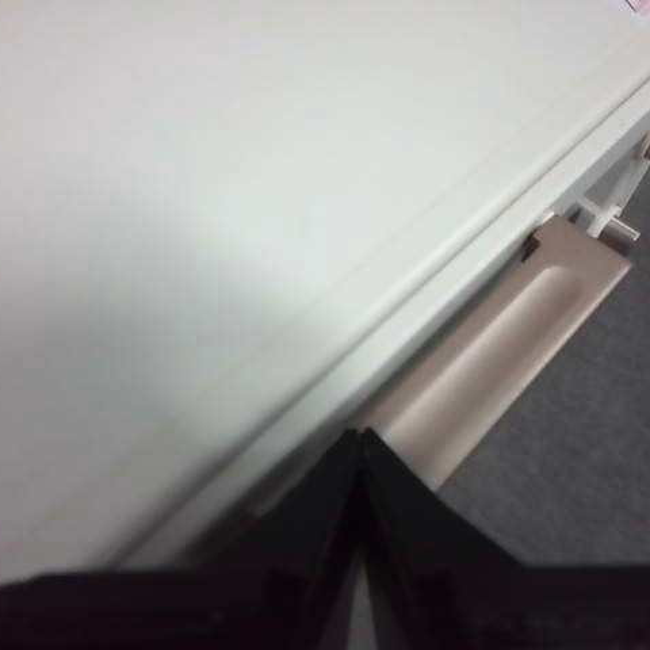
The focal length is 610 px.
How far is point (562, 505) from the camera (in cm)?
32.0
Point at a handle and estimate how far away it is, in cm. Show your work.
Location: (499, 351)
Edges: (466, 319), (533, 378)
Apparent size = √((533 − 466)² + (378 − 319)²) = 89 px
Real size ≈ 2.1 cm
Depth = focal length × real size ÷ apparent size = 610 × 2.1 ÷ 89 = 14.4 cm
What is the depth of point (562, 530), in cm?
31.4
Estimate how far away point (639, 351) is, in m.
0.372
